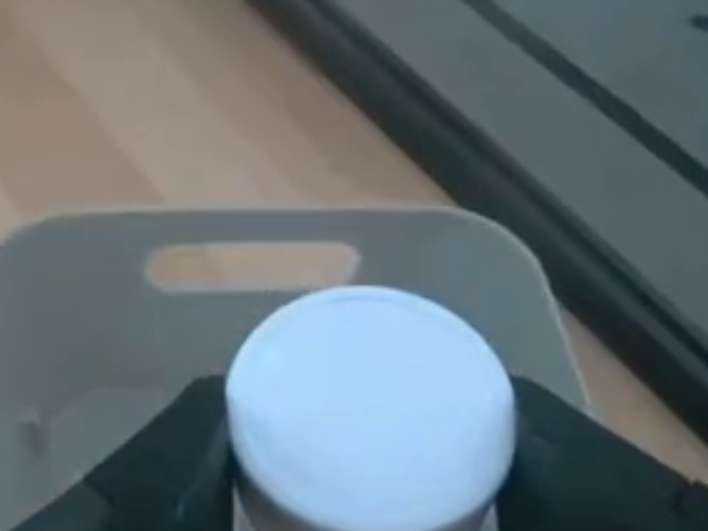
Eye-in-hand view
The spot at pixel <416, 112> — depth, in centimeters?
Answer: 34.0
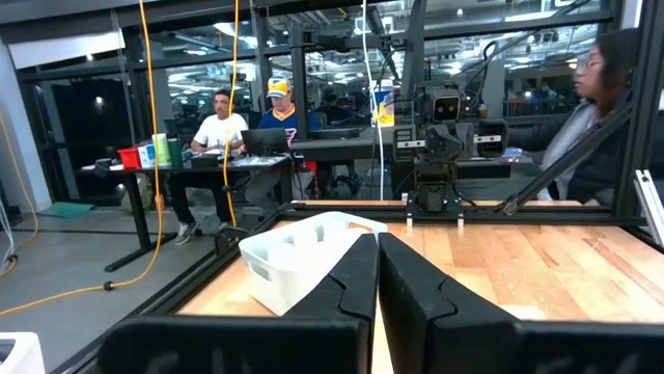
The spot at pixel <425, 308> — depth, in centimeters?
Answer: 6.1
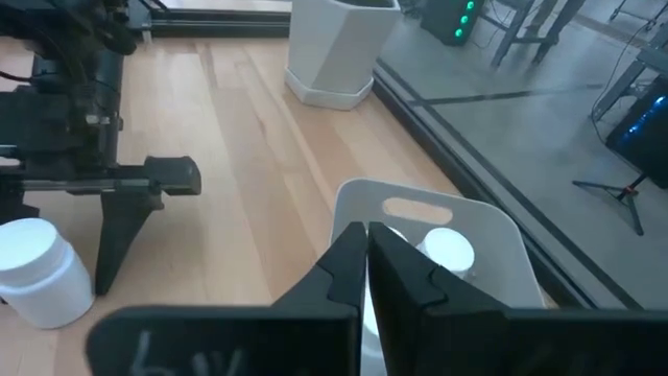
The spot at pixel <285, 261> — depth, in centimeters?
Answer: 29.2
